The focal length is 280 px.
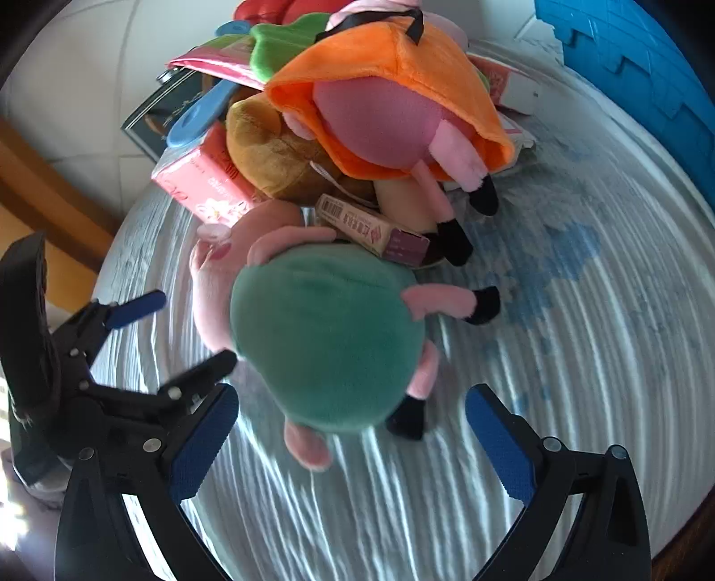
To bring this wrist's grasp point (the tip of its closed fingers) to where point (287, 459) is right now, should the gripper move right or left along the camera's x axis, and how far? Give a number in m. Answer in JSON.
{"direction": "left", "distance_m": 0.048}

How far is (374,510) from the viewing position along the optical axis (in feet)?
0.458

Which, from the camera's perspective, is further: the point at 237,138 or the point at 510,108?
the point at 510,108

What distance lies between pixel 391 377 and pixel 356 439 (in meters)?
0.065

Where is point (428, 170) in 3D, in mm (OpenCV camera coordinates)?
(44, -77, 142)

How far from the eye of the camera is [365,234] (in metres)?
0.155

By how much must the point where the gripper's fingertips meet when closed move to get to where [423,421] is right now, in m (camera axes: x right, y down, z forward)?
(0.041, 0.034, 0.022)

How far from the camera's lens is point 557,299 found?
150 millimetres

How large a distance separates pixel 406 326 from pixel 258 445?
14.9 cm

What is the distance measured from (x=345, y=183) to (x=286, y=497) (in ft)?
0.754

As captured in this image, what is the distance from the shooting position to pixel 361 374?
0.398 feet

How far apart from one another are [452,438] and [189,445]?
0.138 meters

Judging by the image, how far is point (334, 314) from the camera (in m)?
0.121

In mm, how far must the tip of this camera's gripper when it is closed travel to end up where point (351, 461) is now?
70

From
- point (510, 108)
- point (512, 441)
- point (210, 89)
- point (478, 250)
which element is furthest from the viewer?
point (210, 89)

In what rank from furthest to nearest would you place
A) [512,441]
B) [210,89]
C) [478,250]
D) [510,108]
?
1. [210,89]
2. [510,108]
3. [478,250]
4. [512,441]

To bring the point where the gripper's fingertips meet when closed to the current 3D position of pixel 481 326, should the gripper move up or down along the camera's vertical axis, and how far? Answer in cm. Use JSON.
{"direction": "up", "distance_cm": 2.3}

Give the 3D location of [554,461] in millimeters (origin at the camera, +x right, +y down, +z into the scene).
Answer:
(58, 45, 54)

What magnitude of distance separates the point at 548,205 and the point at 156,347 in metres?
0.421

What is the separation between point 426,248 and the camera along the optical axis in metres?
0.152

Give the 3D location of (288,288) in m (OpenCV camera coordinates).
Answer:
(-0.030, -0.008, 0.125)

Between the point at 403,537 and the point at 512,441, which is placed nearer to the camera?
the point at 512,441

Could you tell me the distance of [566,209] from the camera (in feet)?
0.550

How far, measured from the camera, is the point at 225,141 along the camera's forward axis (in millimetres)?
178

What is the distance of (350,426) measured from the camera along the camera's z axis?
0.402 feet

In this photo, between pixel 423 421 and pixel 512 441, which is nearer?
pixel 512 441

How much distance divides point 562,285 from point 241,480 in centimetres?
28.2
